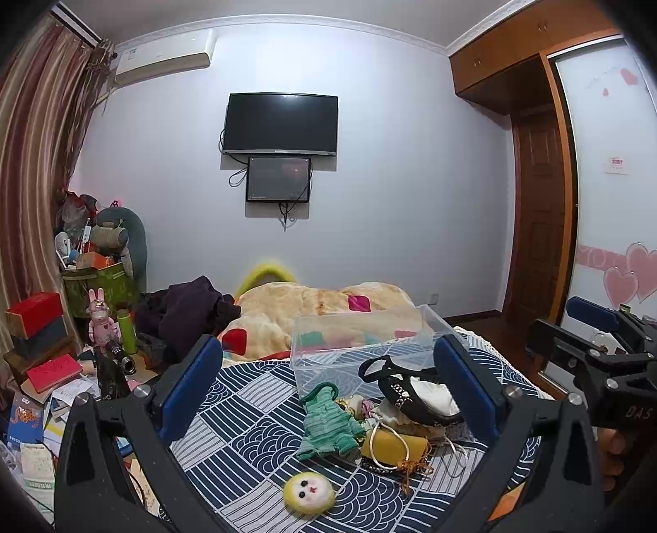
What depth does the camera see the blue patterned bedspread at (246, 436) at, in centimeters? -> 26.0
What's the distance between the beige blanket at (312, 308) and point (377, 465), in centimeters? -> 66.9
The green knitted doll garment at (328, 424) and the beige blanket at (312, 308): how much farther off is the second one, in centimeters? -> 62.7
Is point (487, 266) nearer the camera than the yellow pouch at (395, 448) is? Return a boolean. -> false
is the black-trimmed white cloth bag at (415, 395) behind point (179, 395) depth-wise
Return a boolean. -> true
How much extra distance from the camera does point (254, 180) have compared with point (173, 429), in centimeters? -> 137.8
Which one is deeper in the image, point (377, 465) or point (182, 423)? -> point (377, 465)
